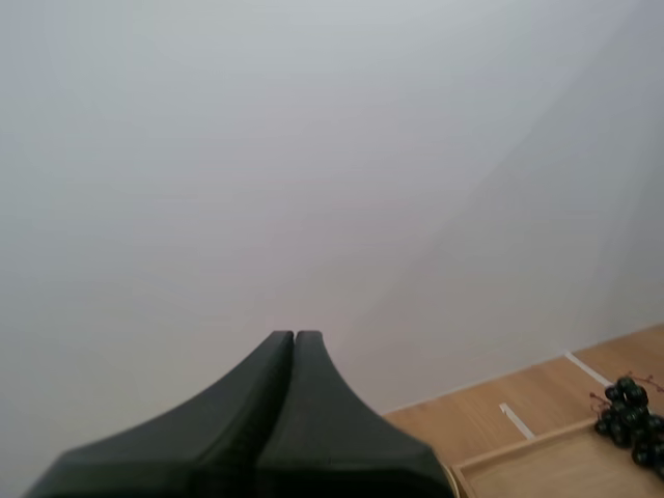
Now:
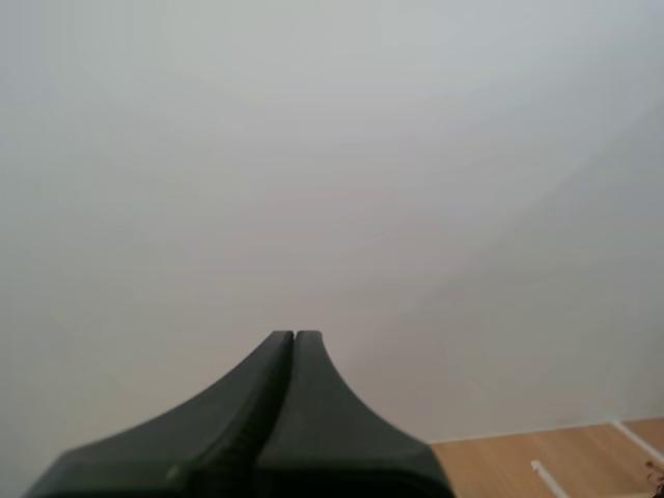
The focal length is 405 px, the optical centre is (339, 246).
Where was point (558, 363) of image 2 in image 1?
[515, 318]
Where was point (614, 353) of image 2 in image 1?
[562, 299]
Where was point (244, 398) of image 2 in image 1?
on the gripper
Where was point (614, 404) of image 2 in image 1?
[565, 341]
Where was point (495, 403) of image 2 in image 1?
[464, 362]
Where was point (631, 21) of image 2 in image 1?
out of view
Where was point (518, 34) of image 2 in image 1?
out of view
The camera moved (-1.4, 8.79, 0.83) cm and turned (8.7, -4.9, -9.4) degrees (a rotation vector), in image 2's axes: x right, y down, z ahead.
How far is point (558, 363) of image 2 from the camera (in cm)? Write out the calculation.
Match in image 1: (515, 318)
Lens distortion: small
Without the rotation = (515, 318) rotated by (-8.7, 4.9, 9.4) degrees = (546, 422)
Shift in y = 422 − 363 = 59 px
Pixels from centre = 422 − 246 = 176 px
Depth = (focal length × move down − pixels from centre × move ahead) / shift = (405 × 8.79 − 176 × 0.83) / 59 = (3559.95 − 146.08) / 59 = 3413.87 / 59 = 57.9 cm
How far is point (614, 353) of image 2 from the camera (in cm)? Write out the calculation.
Match in image 1: (562, 299)
Lens distortion: small
Without the rotation = (562, 299) rotated by (-8.7, 4.9, 9.4) degrees = (601, 411)
Shift in y = 411 − 353 = 58 px
Pixels from centre = 411 − 246 = 165 px
Depth = (focal length × move down − pixels from centre × move ahead) / shift = (405 × 8.79 − 165 × 0.83) / 58 = (3559.95 − 136.95) / 58 = 3423 / 58 = 59.0 cm
